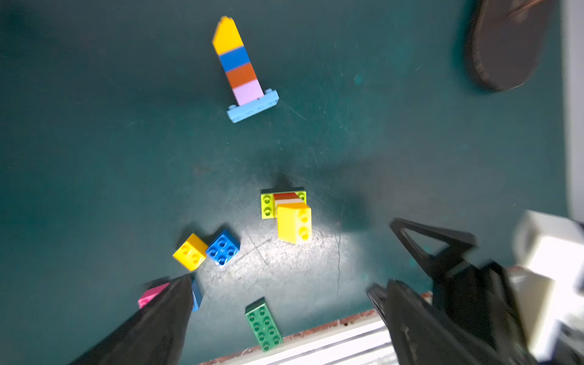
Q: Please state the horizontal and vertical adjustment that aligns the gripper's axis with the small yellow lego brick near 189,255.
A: Left by 124 mm, down by 108 mm.
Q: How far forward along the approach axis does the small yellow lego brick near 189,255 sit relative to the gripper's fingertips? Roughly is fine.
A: 125 mm.
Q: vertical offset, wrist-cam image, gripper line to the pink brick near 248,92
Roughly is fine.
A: Up by 63 mm.
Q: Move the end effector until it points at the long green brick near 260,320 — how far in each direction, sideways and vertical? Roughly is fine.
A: Left by 41 mm, down by 217 mm.
